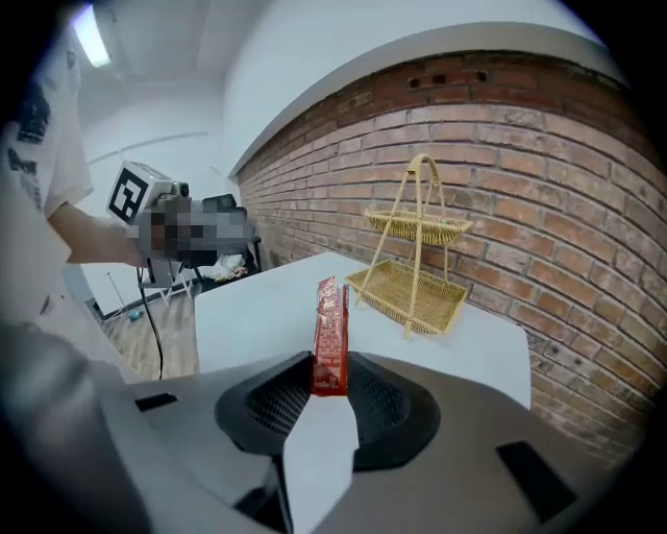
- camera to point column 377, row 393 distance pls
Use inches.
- The camera is 2.9in from point column 377, row 393.
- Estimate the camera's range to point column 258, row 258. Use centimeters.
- That's 135.6cm.
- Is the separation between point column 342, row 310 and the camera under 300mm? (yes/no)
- yes
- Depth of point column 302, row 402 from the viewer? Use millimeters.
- 95mm or so.
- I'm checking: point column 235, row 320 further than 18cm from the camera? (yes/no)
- yes
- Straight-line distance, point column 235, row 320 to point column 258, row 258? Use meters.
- Approximately 1.131m.
